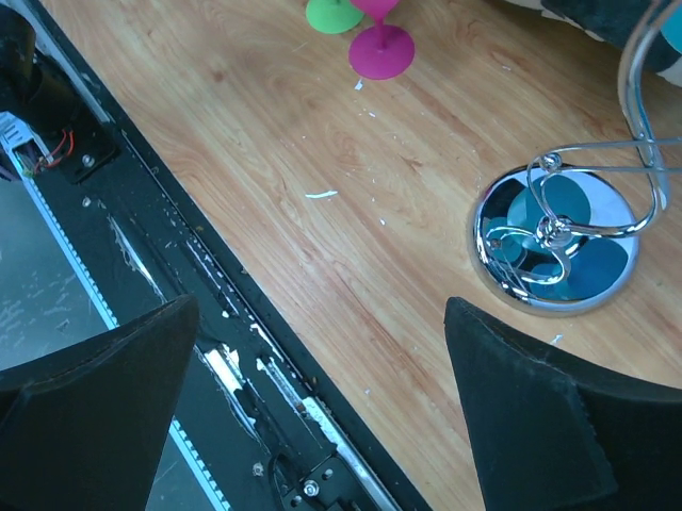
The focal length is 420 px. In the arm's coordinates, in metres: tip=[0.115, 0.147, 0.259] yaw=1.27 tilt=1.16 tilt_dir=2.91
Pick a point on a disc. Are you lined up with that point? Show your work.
Disc: pixel (373, 63)
Where the gripper would land if lowered straight down: (370, 348)
Gap right in the image ≈ 0.010 m
Gap up in the image ≈ 0.315 m
Image right, in the arm's axes = (cos(yaw), sin(yaw)) = (cos(1.27), sin(1.27)) = (0.296, 0.955)
Image up, in the arm's axes = (-sin(yaw), cos(yaw)) = (-0.955, 0.296)
Move = gap right × image right + gap up × image up = 0.010 × (0.296, 0.955) + 0.315 × (-0.955, 0.296) = (-0.298, 0.103) m
New position = tip + move = (0.115, 0.147) + (-0.298, 0.103) = (-0.183, 0.250) m
Distance to move = √((-0.298)² + 0.103²) = 0.315 m
Lined up (within 0.02 m)? 0.315 ≥ 0.02, so no
